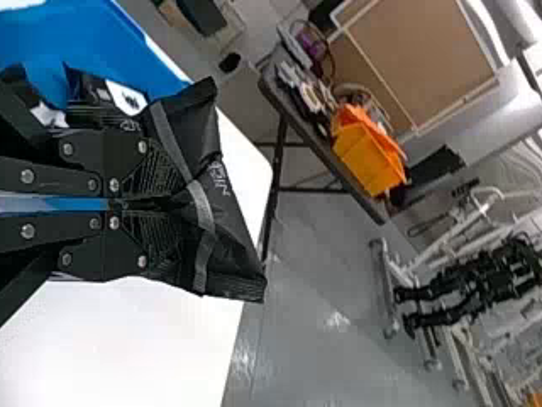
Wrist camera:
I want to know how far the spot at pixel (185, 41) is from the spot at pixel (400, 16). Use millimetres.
1746 millimetres
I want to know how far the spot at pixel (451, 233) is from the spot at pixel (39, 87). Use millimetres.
3456 millimetres
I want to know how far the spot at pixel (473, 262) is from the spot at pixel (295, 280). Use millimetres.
1450 millimetres
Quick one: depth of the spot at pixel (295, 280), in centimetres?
223.7 centimetres
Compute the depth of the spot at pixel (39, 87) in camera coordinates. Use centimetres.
44.9 centimetres
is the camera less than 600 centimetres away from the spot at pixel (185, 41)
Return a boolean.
true
